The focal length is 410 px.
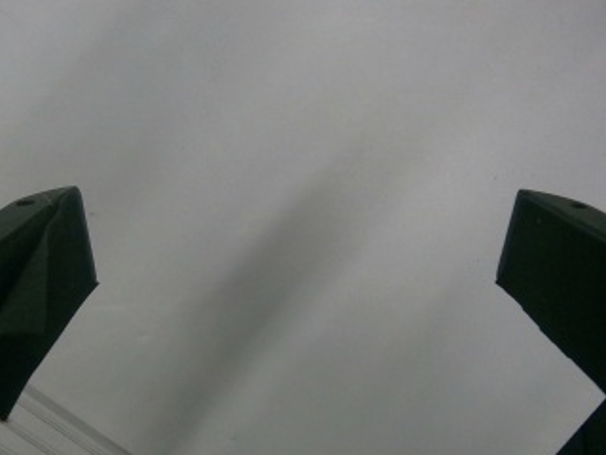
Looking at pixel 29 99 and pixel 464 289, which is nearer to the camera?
pixel 29 99

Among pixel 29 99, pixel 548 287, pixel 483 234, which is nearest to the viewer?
pixel 548 287

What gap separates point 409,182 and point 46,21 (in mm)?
152

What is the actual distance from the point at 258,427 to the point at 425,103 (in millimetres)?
147

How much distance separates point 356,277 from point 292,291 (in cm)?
2.7

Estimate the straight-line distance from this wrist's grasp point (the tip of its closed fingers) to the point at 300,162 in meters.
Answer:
0.058

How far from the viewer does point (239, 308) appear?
164 mm

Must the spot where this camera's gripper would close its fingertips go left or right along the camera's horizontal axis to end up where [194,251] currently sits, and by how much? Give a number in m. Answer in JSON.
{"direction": "left", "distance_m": 0.041}

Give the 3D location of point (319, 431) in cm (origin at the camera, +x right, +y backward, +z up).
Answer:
(0.6, -17.1, -8.5)

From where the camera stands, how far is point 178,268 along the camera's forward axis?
16.0 cm

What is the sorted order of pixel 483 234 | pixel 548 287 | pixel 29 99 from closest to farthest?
pixel 548 287 → pixel 29 99 → pixel 483 234

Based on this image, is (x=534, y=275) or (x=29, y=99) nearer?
(x=534, y=275)

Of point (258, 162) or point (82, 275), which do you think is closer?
point (82, 275)

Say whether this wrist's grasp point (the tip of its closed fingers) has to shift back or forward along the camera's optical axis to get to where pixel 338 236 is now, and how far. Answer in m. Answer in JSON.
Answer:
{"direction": "forward", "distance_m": 0.058}

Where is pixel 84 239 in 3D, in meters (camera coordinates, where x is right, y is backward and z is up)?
(-0.046, -0.082, -0.003)

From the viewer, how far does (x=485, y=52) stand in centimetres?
16.6

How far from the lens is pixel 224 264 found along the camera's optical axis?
0.530 ft

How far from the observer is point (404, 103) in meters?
0.164

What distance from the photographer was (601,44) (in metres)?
0.172

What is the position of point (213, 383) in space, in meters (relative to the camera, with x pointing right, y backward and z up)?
(-0.037, -0.165, -0.064)

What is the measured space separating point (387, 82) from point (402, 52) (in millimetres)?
13

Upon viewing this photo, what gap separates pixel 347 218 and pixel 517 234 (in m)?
0.081

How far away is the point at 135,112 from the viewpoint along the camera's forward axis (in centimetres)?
15.3

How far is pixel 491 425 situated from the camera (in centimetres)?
18.0

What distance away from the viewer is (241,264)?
162 millimetres

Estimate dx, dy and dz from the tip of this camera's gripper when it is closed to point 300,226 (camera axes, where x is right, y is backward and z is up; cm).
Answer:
(0.1, -5.6, -0.4)

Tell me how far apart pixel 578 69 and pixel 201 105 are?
15.1cm
